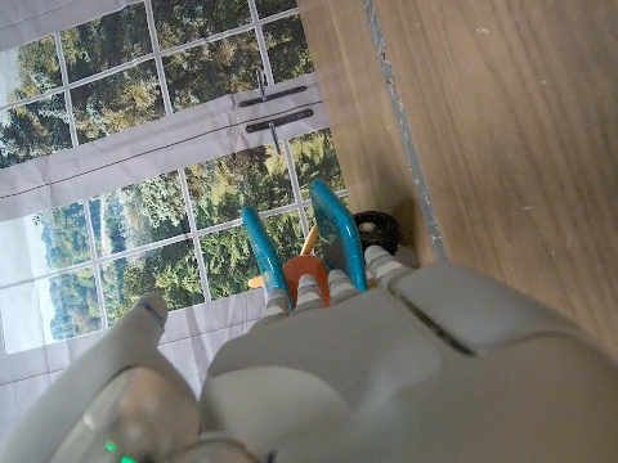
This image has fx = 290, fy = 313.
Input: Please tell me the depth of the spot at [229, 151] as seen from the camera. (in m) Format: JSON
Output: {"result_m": 0.512}
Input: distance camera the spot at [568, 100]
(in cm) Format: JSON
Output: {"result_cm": 13.0}
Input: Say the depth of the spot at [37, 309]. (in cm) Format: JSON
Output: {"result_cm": 45.4}
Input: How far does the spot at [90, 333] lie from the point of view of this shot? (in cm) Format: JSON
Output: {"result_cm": 46.1}
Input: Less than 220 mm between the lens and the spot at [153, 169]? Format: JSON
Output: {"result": false}
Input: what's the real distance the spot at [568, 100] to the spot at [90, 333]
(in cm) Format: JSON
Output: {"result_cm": 63.5}
